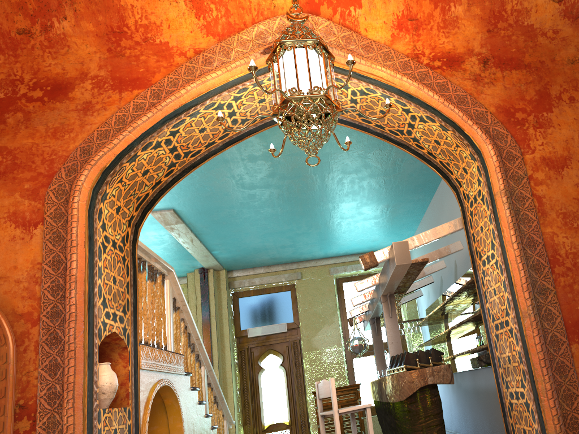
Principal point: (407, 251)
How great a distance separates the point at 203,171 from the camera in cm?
675

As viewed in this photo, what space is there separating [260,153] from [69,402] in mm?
3912

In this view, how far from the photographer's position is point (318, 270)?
12.0 metres

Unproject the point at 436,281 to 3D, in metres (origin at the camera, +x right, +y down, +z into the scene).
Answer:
(0.64, 0.61, 9.85)

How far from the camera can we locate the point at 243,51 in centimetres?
453

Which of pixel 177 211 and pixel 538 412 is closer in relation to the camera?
pixel 538 412

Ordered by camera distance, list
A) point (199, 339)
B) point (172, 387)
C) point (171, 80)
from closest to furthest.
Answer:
point (171, 80) < point (172, 387) < point (199, 339)

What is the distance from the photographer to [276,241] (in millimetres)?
10197

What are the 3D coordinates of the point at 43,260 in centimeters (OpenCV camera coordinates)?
(-289, 7, 385)

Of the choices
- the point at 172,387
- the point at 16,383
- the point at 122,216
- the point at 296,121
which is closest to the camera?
the point at 296,121

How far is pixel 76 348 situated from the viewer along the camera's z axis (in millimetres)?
3661

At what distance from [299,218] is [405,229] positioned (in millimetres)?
2732

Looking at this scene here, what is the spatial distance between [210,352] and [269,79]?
7.48 metres

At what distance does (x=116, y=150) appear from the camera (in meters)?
4.17

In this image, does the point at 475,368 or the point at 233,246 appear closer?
the point at 475,368

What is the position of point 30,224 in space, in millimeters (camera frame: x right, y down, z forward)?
(-3058, -224, 3924)

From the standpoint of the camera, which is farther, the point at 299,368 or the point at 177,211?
the point at 299,368

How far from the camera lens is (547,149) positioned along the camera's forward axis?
481cm

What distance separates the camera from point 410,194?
29.5ft

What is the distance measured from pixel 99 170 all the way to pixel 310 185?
12.6ft

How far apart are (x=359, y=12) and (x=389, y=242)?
731 cm

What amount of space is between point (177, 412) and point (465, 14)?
557 centimetres

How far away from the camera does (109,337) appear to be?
4.40 meters
